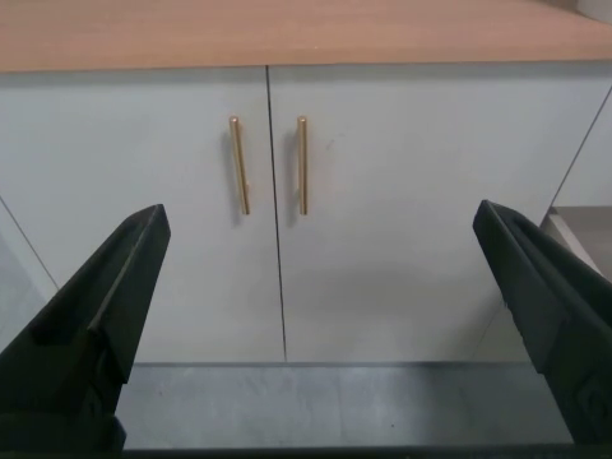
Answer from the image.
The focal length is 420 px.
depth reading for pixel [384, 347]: 87.3cm
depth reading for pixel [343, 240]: 65.9cm
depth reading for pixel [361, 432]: 90.1cm
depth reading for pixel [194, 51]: 44.3cm
